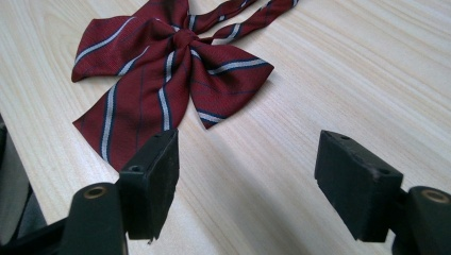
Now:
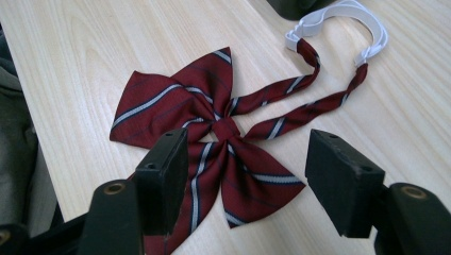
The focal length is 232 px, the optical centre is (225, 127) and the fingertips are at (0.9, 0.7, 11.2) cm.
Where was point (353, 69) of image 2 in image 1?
out of view
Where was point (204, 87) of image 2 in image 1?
[162, 16]
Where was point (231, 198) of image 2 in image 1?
[203, 97]
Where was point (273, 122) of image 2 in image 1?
[232, 26]
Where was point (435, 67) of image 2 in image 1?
out of view
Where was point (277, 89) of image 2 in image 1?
[230, 6]
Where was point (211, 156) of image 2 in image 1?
[176, 66]
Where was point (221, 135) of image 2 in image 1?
[183, 42]
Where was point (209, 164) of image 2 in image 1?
[175, 72]
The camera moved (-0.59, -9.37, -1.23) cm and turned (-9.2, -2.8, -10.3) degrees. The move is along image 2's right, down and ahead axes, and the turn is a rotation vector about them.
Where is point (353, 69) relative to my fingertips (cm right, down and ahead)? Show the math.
Same point in image 1: out of view, so can't triangulate
Depth by eye ≈ 17.9 cm
Right of the camera = (x - centre x) × depth / focal length = (353 - 225) × 17.9 / 232 = 9.9 cm
Down from the camera = (y - centre y) × depth / focal length = (69 - 127) × 17.9 / 232 = -4.5 cm
Offset = (right, down, depth) - fingertips = (9.9, -4.5, 17.9) - (0.9, 0.7, 11.2) = (9.0, -5.2, 6.7) cm
Between the fingers? no
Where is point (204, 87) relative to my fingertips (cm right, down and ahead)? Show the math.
Same point in image 1: (162, 16)
Lens distortion: small
With the camera's turn undone = (162, 16) rotated by (9.2, 2.8, 10.3) degrees = (194, -42)
Disparity in y = -42 - 87 = -129 px
Pixels from centre = -42 - 127 = -169 px
Depth = (focal length × move down - pixels from centre × move ahead) / disparity = (232 × (-9.37) - (-169) × (-1.23)) / (-129) = (-2173.84 - 207.87) / (-129) = -2381.71 / (-129) = 18.5 cm
Right of the camera = (x - centre x) × depth / focal length = (204 - 225) × 18.5 / 232 = -1.7 cm
Down from the camera = (y - centre y) × depth / focal length = (87 - 127) × 18.5 / 232 = -3.2 cm
Offset = (right, down, depth) - fingertips = (-1.7, -3.2, 18.5) - (0.9, 0.7, 11.2) = (-2.6, -3.9, 7.3) cm
Between the fingers? no
